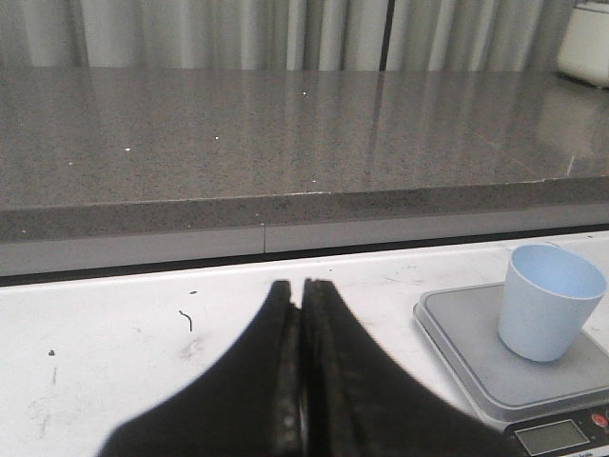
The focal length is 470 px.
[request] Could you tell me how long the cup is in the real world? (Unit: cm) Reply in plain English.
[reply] Best guess, 10.1 cm.
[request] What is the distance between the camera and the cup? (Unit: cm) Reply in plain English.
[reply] Somewhere near 37.0 cm.
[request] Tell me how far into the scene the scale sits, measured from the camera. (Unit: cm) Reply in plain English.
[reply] The depth is 41.0 cm.
